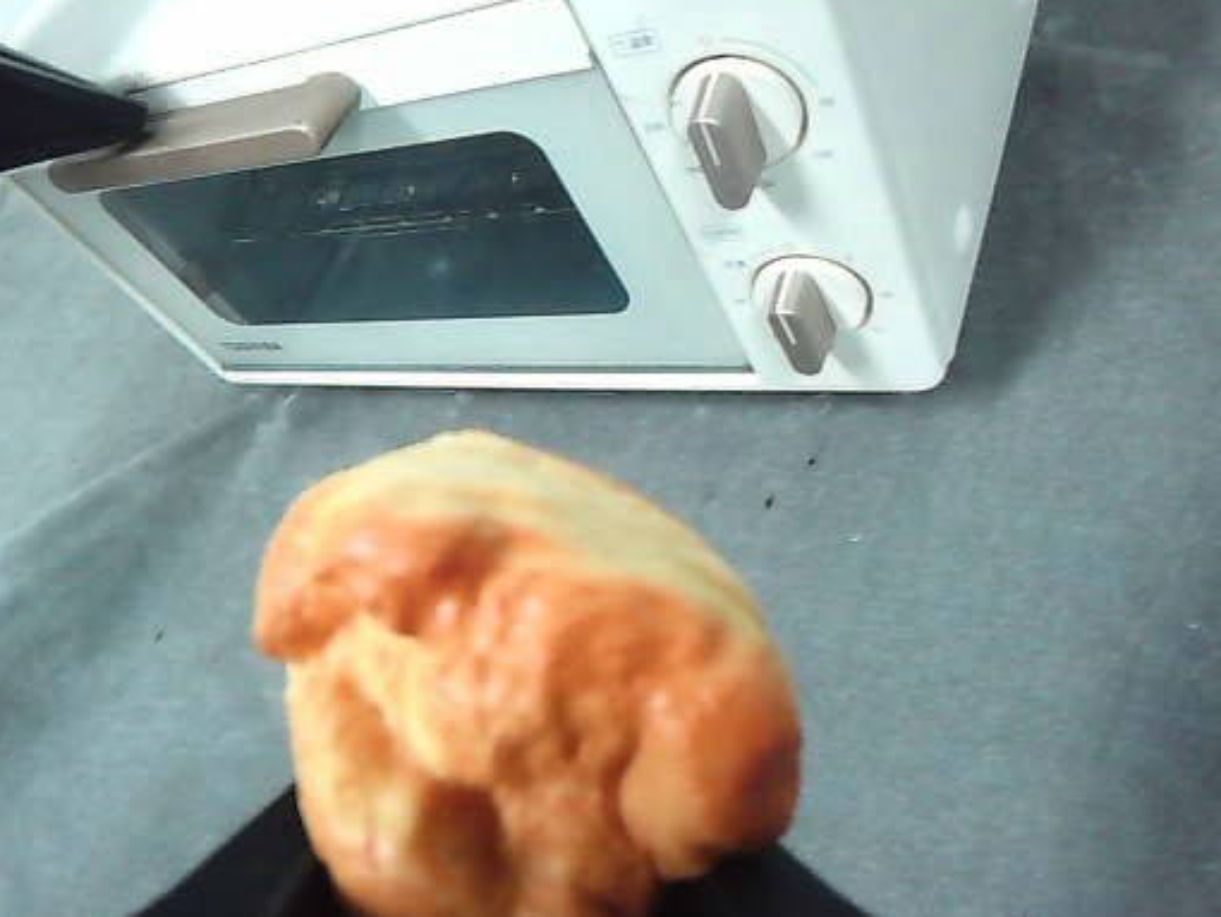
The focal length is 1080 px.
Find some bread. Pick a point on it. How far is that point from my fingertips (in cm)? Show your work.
Where the fingertips would meet: at (502, 765), depth ~ 12.3 cm
Bread: at (535, 714), depth ~ 7.9 cm
Ahead = object depth - fingertip depth = 7.9 - 12.3 = -4.4 cm
Right of the fingertips ~ 0.2 cm
Down from the fingertips ~ -1.4 cm
Total distance = sqrt(ahead**2 + right**2 + down**2) = sqrt((-4.4)**2 + 0.2**2 + (-1.4)**2) = 4.6 cm
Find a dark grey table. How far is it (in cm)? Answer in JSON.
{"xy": [1052, 654], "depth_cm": 32.8}
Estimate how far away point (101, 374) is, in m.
0.686
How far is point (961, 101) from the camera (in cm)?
34.4
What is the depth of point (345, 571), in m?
0.085
